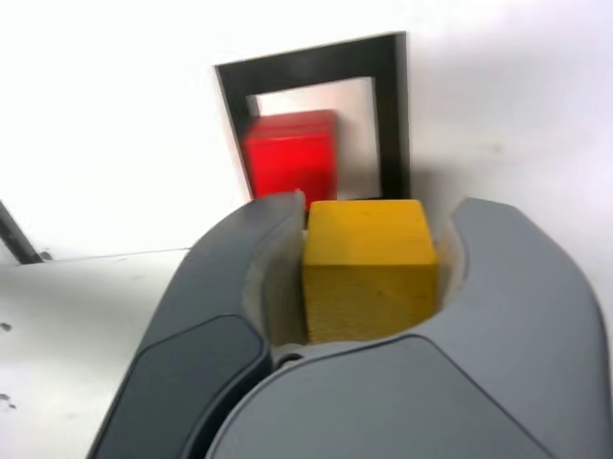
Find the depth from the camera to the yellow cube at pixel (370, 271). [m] around 0.111 m
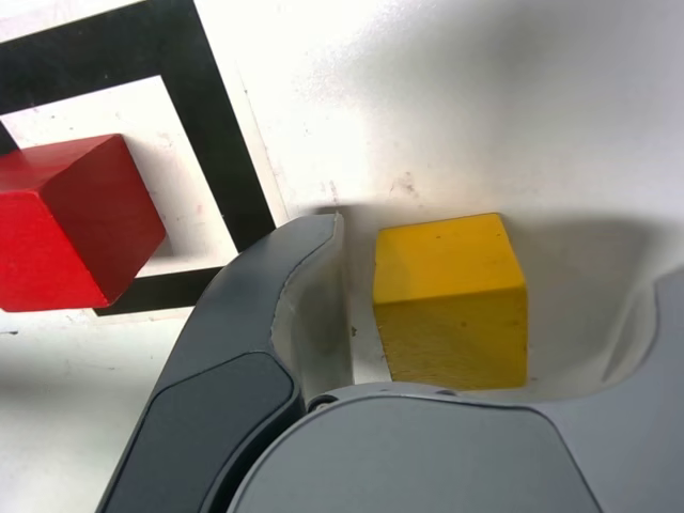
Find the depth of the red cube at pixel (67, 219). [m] around 0.112 m
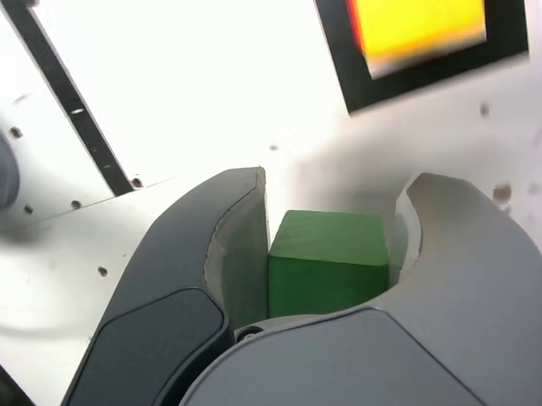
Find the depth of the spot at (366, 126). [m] around 0.229 m
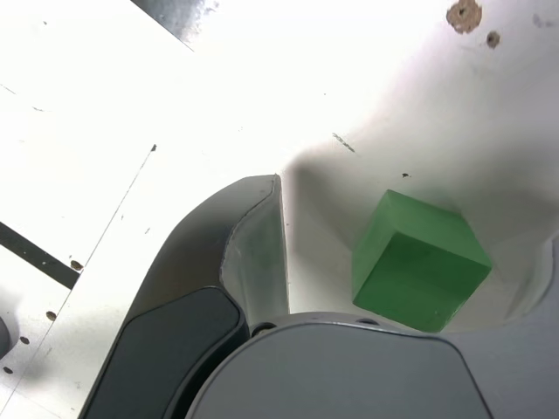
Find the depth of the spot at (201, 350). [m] around 0.063 m
